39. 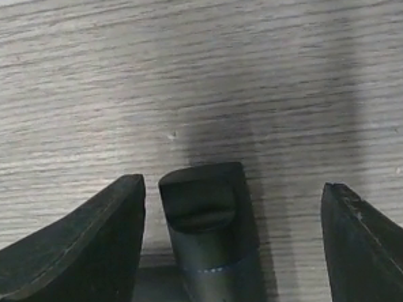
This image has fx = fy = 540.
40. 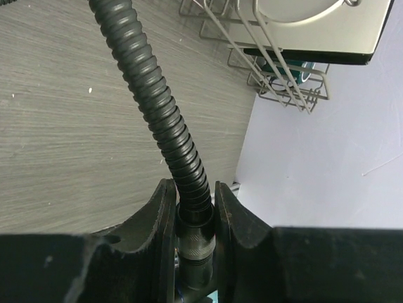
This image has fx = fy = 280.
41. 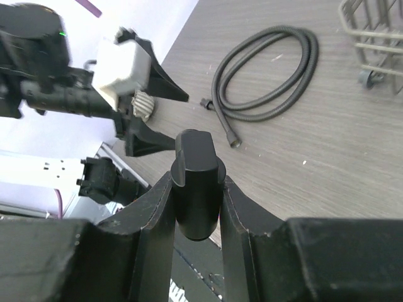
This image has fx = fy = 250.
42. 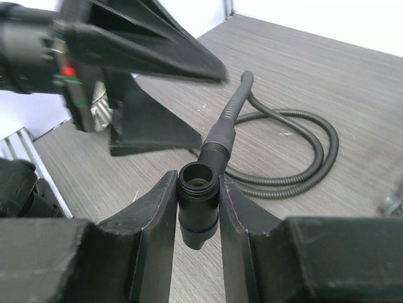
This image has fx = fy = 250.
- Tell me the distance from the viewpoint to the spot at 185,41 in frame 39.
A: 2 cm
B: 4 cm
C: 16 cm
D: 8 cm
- C
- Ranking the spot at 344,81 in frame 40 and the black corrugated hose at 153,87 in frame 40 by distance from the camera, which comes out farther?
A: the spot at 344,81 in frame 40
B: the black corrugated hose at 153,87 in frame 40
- A
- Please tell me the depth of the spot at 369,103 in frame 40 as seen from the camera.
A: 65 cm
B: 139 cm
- A
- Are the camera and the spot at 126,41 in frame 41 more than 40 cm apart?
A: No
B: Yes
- A
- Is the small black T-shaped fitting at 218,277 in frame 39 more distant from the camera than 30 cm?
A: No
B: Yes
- A
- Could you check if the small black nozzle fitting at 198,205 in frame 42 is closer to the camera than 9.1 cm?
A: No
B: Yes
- A
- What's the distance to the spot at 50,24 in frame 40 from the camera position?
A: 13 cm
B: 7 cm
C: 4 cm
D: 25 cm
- D
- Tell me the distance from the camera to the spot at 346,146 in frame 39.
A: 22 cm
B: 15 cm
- B
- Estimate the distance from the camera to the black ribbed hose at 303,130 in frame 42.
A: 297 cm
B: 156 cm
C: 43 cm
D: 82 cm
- C
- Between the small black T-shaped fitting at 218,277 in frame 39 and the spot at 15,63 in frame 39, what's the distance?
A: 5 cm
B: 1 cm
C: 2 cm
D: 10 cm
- D
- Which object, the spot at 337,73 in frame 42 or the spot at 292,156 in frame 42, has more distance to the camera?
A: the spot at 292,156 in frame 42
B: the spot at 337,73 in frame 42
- B
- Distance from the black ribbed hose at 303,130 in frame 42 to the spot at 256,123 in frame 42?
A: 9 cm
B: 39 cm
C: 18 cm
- A
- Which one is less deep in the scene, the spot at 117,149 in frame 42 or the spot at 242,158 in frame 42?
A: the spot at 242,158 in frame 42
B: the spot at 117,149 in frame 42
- B
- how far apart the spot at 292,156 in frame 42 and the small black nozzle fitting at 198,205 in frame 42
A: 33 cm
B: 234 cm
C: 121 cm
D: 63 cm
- A
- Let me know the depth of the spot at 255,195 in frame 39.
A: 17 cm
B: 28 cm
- A
